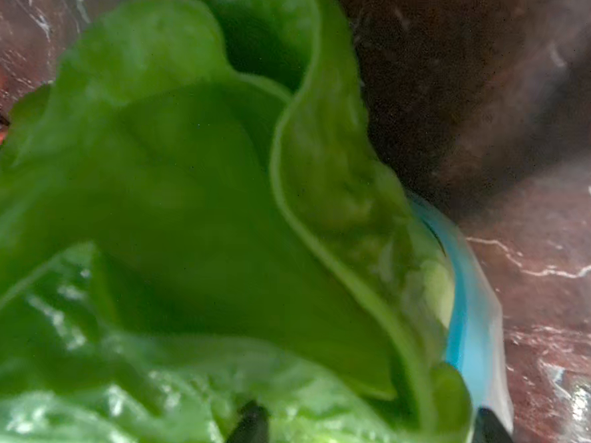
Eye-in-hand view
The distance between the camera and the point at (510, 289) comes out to 138 millimetres.
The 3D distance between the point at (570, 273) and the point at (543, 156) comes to 42 millimetres.
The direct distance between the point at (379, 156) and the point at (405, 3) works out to 49 millimetres.
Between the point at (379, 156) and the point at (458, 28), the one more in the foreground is the point at (458, 28).
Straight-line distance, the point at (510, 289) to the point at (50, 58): 217 millimetres.
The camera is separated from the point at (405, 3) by 81 millimetres.
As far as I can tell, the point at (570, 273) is 114 millimetres from the camera.
